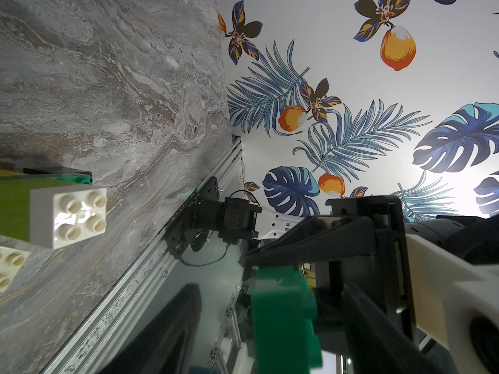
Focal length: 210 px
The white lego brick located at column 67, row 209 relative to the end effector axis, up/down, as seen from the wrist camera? 0.5 inches up
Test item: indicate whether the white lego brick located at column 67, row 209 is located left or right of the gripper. left
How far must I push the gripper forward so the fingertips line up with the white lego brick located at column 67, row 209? 1.8 inches
